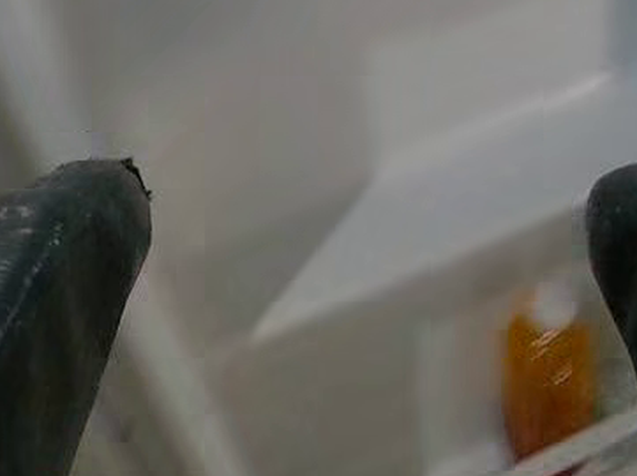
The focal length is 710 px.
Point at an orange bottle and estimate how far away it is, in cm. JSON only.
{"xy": [547, 346], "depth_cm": 50.1}
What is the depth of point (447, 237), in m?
0.37
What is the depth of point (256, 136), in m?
0.33
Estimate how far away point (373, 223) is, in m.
0.37
